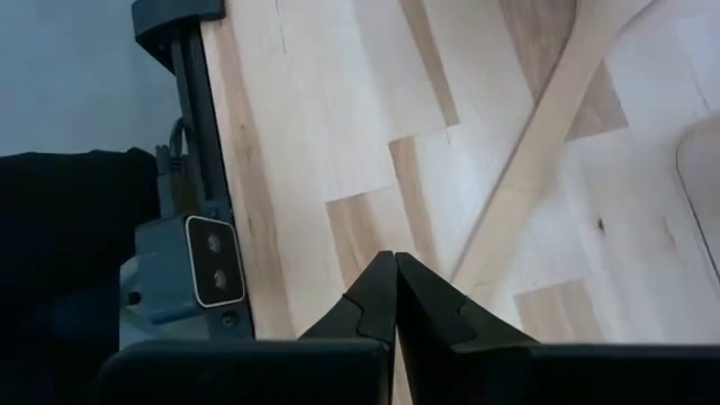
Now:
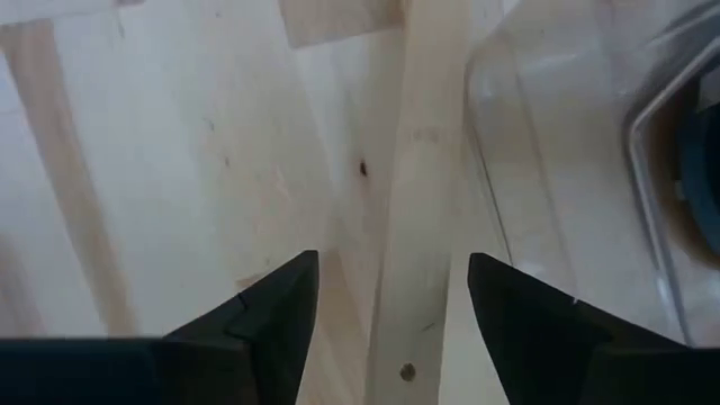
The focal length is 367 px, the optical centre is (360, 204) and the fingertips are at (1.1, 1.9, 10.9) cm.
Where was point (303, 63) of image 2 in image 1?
[569, 152]
